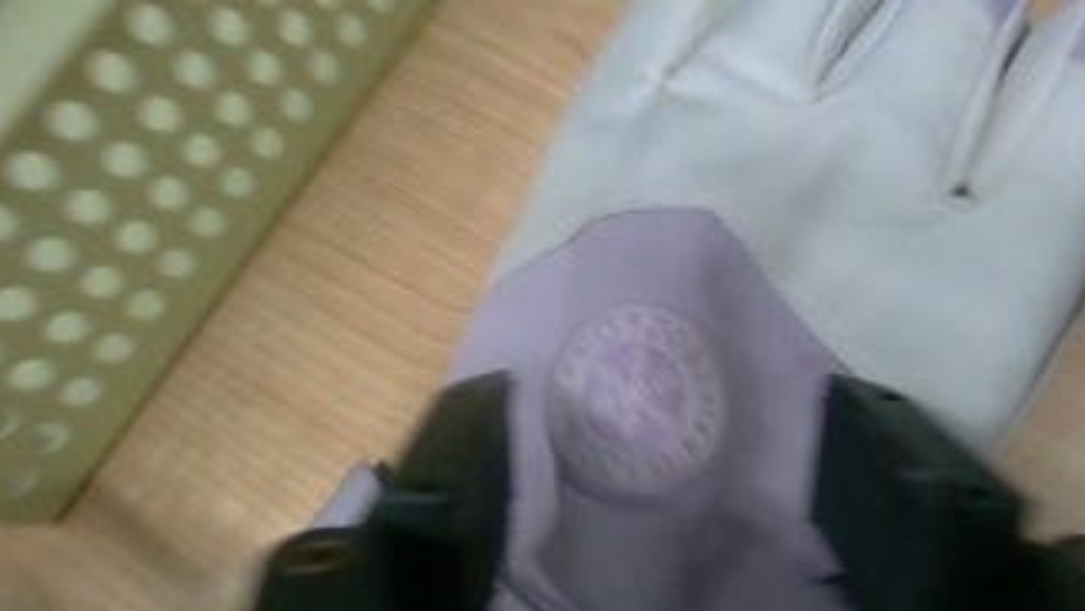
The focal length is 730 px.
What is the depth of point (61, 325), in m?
0.189
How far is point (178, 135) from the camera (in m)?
0.192
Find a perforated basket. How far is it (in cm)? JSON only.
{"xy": [108, 128], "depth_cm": 17.5}
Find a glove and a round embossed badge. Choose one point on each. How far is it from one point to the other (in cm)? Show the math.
Glove: at (832, 191), depth ≈ 11.8 cm
Round embossed badge: at (635, 388), depth ≈ 10.9 cm
Difference across the image ≈ 4.6 cm
Depth difference = 11.8 - 10.9 = 0.9 cm
Distance = √(difference across the image² + depth difference²) = √(4.6² + 0.9²) = 4.7 cm
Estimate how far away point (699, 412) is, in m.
0.109
